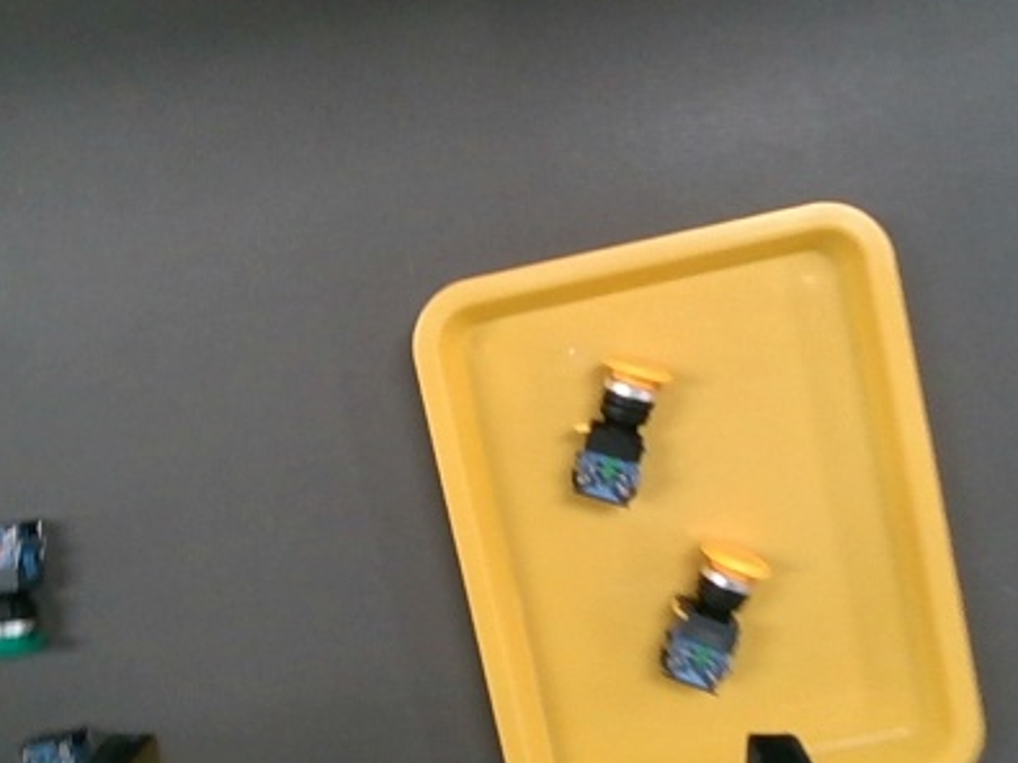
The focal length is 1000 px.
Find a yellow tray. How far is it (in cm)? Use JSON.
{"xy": [787, 429], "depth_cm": 57.2}
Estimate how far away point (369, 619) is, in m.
0.60
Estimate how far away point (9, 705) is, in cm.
61.9
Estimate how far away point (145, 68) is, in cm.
58.3
